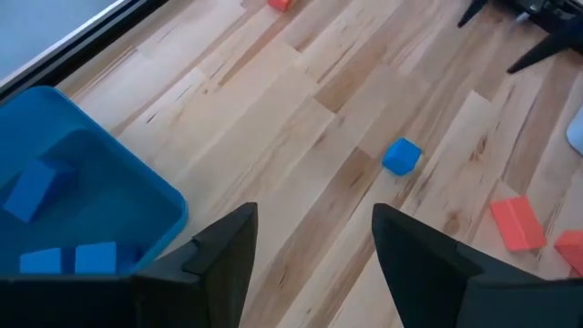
### Determine the axial distance between the fingertips and the blue block located at x=404, y=153.
[A] 486 millimeters
[B] 237 millimeters
[C] 116 millimeters
[D] 997 millimeters
B

### Which way is the blue block located at x=404, y=153 from the fingertips, left or right, and how far?
[A] right 120 millimeters
[B] left 120 millimeters
A

### From where this photo was taken, how far away is the blue cube located at x=102, y=259?
[A] 119 millimeters
[B] 239 millimeters
B

### gripper has to go left to reach the blue cube located at x=102, y=259?
[A] No
[B] Yes
B

